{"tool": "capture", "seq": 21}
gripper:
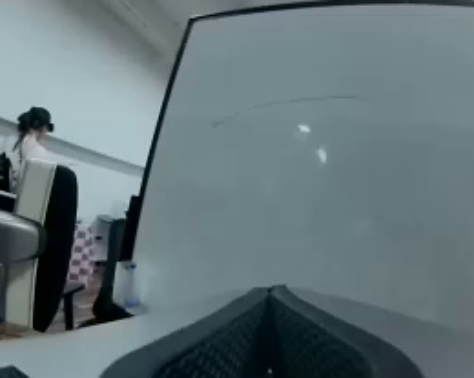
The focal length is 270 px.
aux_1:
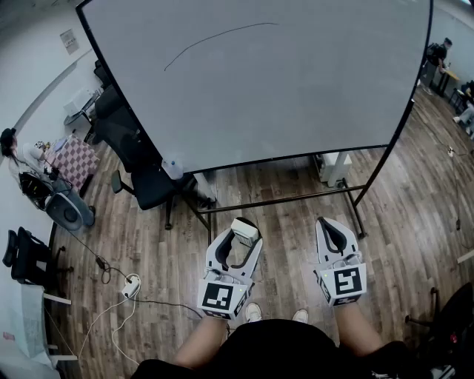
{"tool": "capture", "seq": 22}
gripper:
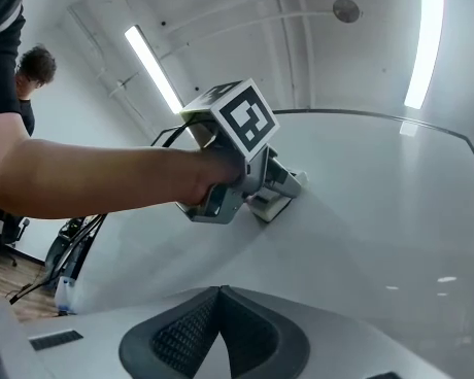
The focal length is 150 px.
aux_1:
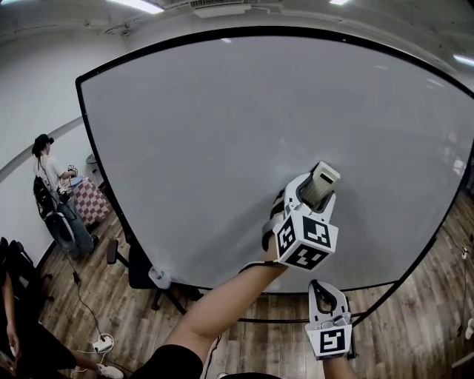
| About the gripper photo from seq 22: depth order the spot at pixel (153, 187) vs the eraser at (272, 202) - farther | eraser at (272, 202) |
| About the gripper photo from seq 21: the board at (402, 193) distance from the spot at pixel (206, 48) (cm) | 66.0 |
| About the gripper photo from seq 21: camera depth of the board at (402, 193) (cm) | 47.9 |
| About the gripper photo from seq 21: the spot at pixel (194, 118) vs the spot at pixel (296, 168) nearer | spot at pixel (296, 168) |
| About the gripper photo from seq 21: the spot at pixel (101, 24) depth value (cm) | 270.7 |
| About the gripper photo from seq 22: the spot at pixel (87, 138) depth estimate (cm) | 183.7 |
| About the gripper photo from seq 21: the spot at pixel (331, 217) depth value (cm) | 53.8 |
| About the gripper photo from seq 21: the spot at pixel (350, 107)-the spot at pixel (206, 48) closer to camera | spot at pixel (350, 107) |
